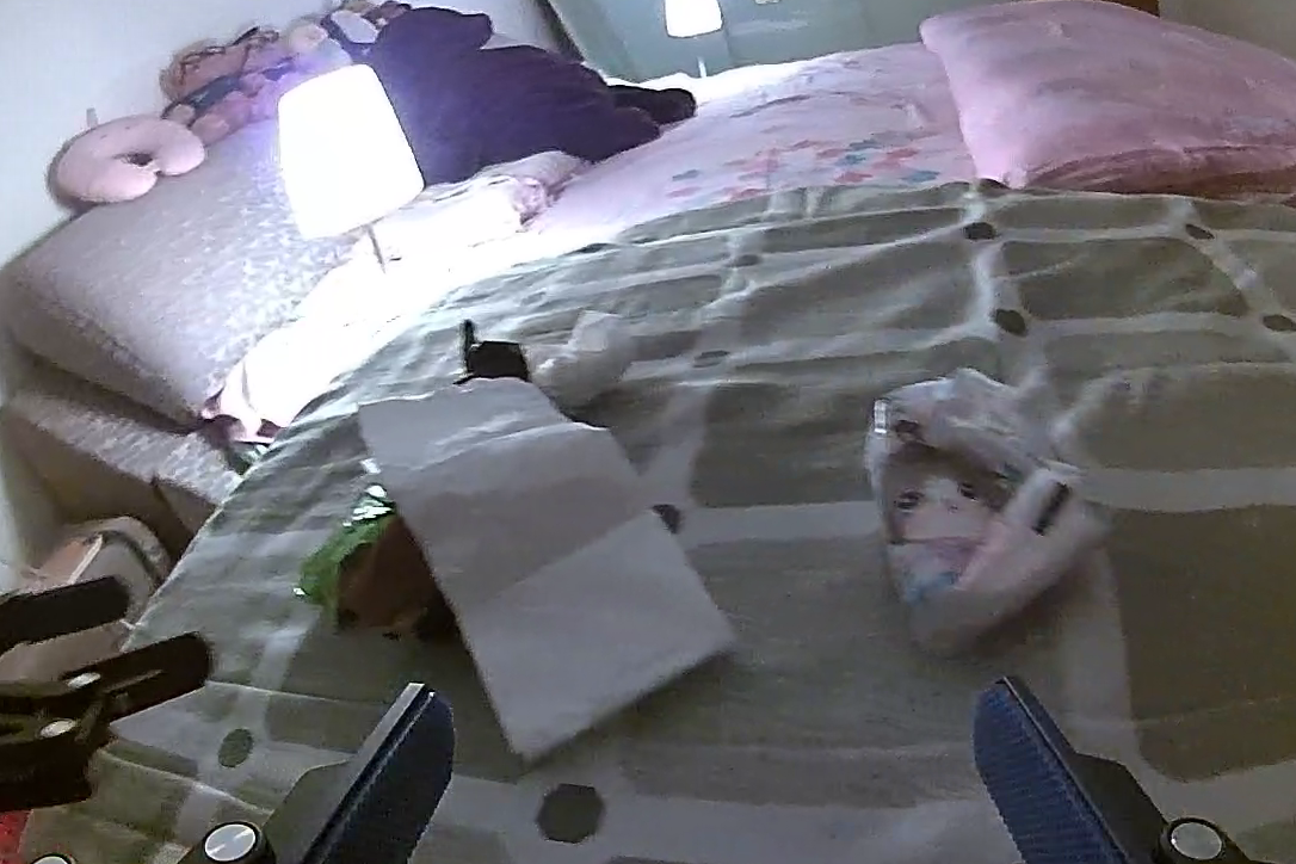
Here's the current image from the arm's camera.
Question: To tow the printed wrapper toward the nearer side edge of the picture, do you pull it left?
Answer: no

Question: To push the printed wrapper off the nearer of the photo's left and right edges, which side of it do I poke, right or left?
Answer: left

